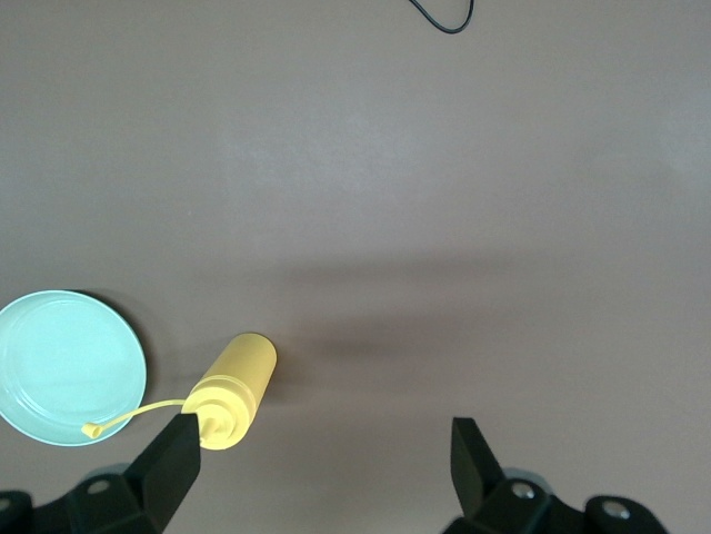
Query: Which one is closer to the lens, the spot at [617, 475] or the spot at [288, 72], in this image?
Result: the spot at [288, 72]
Query: Compute the depth of the spot at [179, 306] in camera coordinates. [inches]
Result: 21.0 inches
Query: Is the separation between the spot at [173, 317] and the camera under 10 inches?
Result: no
Query: Is the camera more than 10 inches away from the spot at [268, 27]?
Result: yes
Query: Does the spot at [78, 350] lie beyond 9 inches of the camera?
Result: yes
